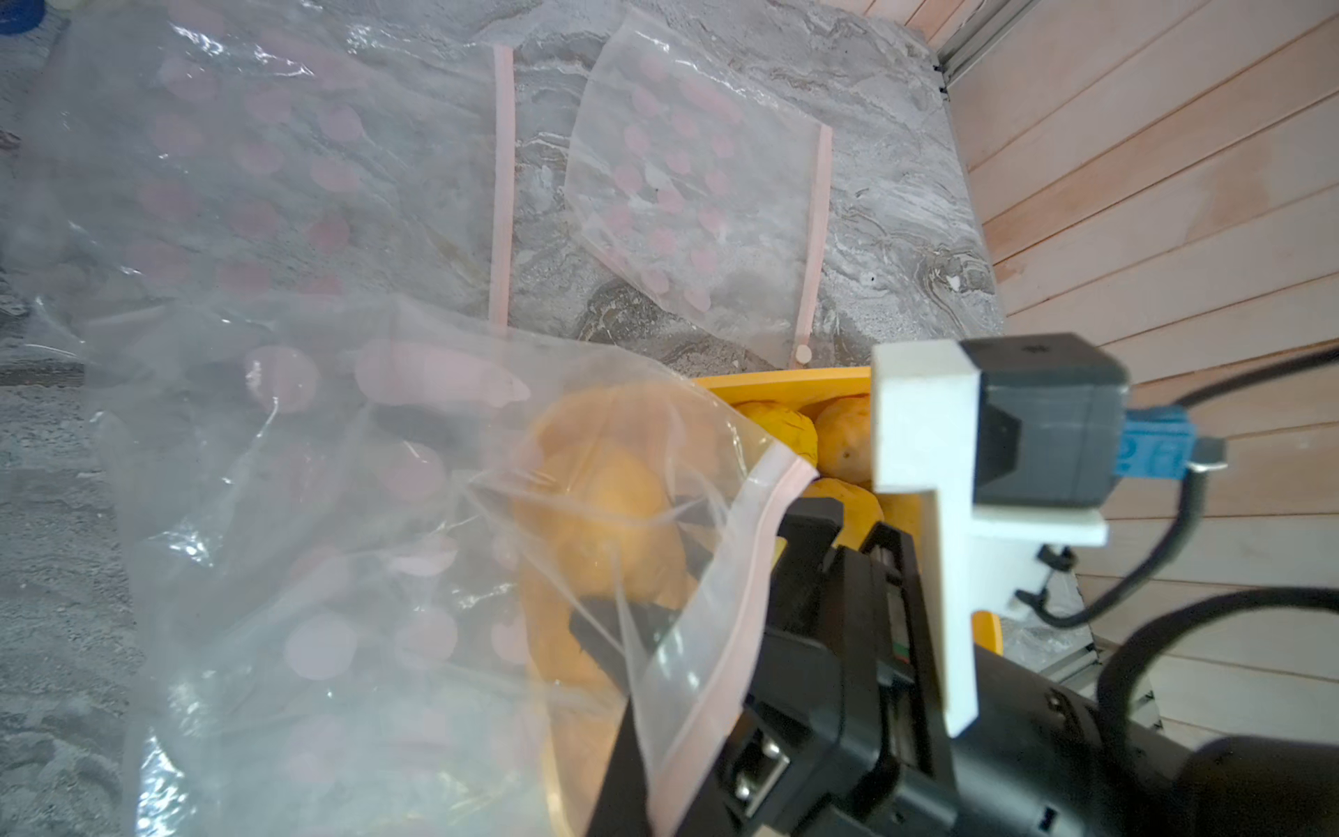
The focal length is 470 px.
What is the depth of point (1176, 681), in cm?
49.7
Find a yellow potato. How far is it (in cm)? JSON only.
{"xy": [844, 420], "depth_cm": 36.5}
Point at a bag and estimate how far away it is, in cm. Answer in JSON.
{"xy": [699, 164], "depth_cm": 41.1}
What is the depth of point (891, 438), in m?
0.102
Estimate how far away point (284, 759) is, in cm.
24.0
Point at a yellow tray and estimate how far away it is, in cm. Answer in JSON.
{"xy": [806, 388], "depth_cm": 33.9}
